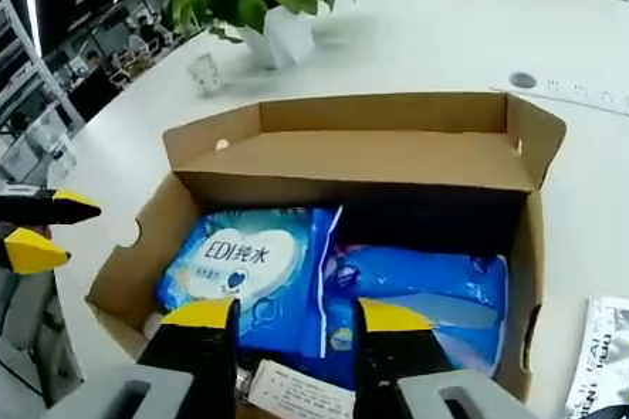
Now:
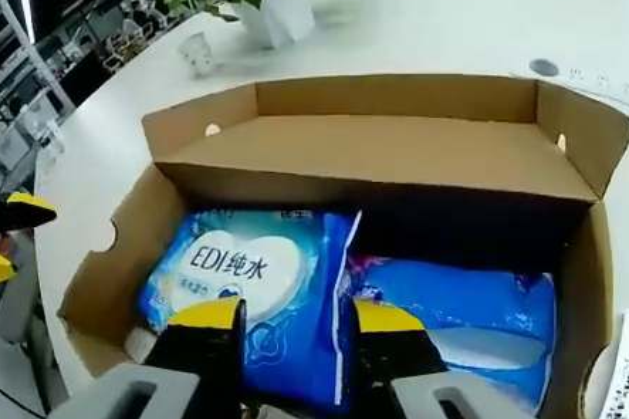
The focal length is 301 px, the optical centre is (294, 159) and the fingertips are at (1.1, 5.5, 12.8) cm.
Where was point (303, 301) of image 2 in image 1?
[297, 278]
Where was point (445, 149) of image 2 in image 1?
[415, 157]
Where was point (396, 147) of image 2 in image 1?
[376, 156]
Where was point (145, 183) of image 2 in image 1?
[165, 189]
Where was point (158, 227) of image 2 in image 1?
[176, 228]
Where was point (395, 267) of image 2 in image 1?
[372, 252]
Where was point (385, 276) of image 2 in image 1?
[363, 258]
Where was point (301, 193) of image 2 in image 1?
[298, 194]
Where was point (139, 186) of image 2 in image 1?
[161, 191]
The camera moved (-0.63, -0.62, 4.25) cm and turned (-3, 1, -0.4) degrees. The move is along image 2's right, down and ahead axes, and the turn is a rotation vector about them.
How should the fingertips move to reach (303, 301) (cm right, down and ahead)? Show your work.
Same point in image 1: (297, 278)
Lens distortion: too large to triangulate
Depth ≈ 13.8 cm
Right of the camera ≈ 0.5 cm
Down from the camera ≈ 7.0 cm
Offset = (right, down, depth) - fingertips = (0.5, 7.0, 13.8) - (1.1, 5.5, 12.8) = (-0.6, 1.5, 1.0) cm
Would the fingertips close on that exact spot? maybe
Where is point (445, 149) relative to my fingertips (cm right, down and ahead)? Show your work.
Same point in image 1: (415, 157)
Lens distortion: too large to triangulate
Depth ≈ 16.3 cm
Right of the camera ≈ 9.0 cm
Down from the camera ≈ -0.6 cm
Offset = (right, down, depth) - fingertips = (9.0, -0.6, 16.3) - (1.1, 5.5, 12.8) = (7.9, -6.1, 3.5) cm
Would the fingertips close on that exact spot? no
